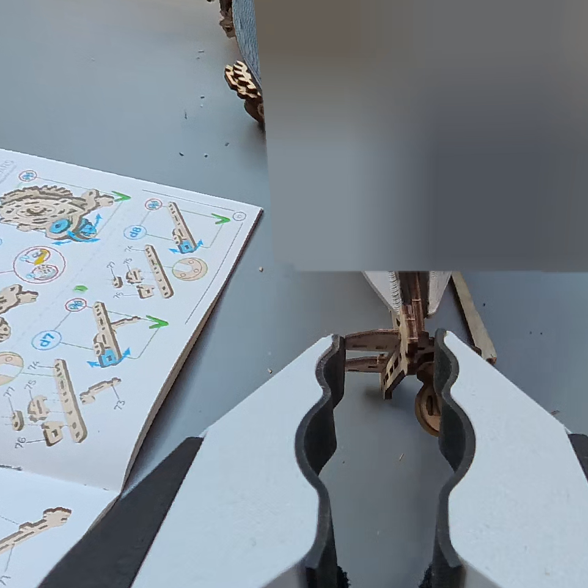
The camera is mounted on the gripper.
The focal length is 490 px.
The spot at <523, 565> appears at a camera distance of 5.9 centimetres.
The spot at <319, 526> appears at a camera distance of 7.2 centimetres.
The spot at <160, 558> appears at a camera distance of 7.1 centimetres.
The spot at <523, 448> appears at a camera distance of 8.0 centimetres.
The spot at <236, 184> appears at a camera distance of 28.3 centimetres.
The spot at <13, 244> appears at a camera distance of 25.4 centimetres.
